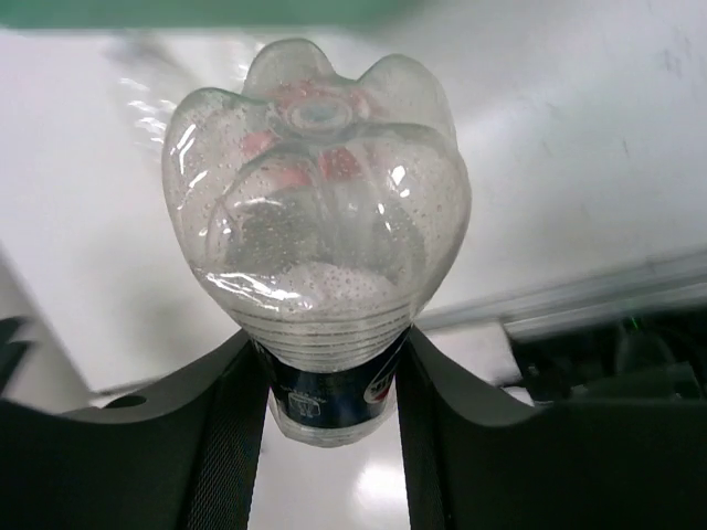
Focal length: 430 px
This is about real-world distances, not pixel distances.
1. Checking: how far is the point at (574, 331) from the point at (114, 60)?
52.9cm
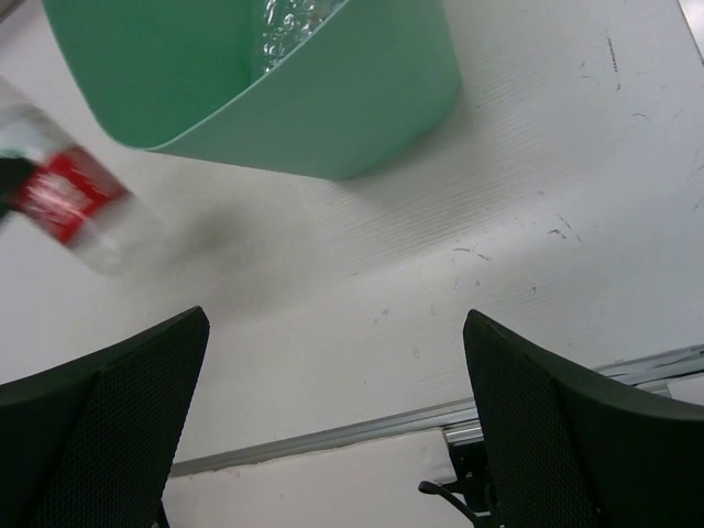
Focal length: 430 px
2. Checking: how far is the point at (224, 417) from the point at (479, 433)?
31.0cm
